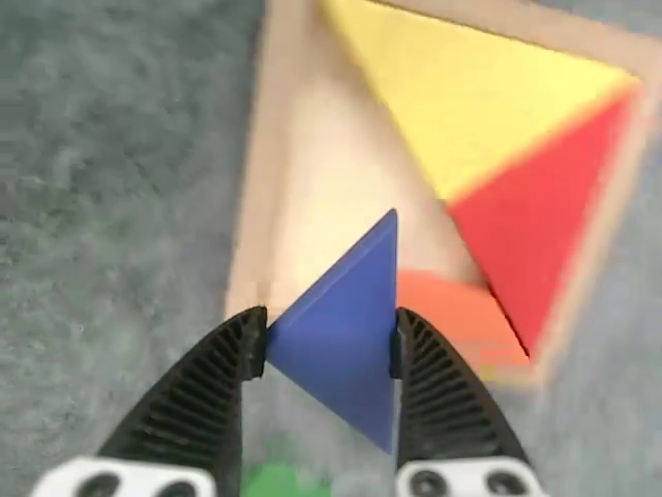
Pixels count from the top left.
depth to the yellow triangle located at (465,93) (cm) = 14
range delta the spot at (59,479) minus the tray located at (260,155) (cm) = -7
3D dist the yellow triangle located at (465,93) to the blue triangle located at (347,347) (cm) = 8
